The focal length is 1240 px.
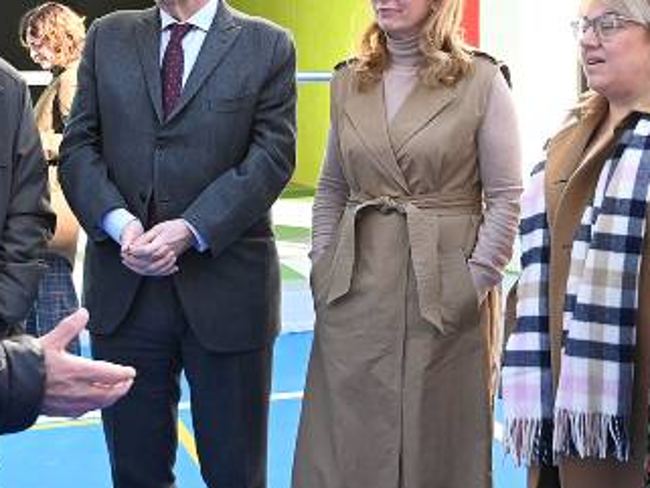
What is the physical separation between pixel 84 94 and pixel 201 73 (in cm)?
31

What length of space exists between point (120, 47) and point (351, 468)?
3.69ft

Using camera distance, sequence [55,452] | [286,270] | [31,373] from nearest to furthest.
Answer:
[31,373] → [55,452] → [286,270]

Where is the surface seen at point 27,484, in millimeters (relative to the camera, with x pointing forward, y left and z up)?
(4502, 1027, -827)

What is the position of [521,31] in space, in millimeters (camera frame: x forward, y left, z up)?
(6381, -1028, 1112)

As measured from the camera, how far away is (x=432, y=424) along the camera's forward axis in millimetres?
2781

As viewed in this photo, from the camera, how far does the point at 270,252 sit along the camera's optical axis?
3047mm

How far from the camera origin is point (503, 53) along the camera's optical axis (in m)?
6.54

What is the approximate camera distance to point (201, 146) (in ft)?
9.56

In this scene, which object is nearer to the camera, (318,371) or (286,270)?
(318,371)

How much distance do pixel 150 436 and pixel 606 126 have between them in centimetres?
131

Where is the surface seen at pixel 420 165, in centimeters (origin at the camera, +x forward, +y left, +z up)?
(275, -21, 18)

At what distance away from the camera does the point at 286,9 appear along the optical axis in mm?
12067

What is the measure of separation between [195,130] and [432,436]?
884 millimetres

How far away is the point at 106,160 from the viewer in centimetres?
301

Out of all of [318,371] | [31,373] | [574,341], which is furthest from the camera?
[318,371]

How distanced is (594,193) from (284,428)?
2771 millimetres

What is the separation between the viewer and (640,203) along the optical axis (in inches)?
93.1

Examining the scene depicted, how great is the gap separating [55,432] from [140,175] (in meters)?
2.41

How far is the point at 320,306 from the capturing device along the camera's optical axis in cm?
287

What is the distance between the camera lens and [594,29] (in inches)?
96.0

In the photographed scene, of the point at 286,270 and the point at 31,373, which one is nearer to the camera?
the point at 31,373
